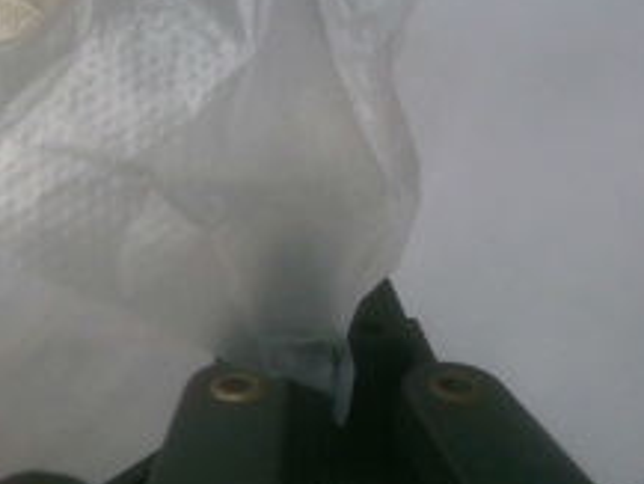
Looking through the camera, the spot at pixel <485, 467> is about 0.06 m away.
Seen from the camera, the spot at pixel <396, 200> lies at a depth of 0.20 m.
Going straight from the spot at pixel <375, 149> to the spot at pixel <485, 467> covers 0.16 m.
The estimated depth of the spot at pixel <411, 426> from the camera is 0.07 m.
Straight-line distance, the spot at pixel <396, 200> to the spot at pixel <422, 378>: 0.13 m.
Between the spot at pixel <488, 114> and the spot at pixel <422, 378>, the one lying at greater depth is the spot at pixel <488, 114>.
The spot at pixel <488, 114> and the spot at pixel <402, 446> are 0.18 m apart.
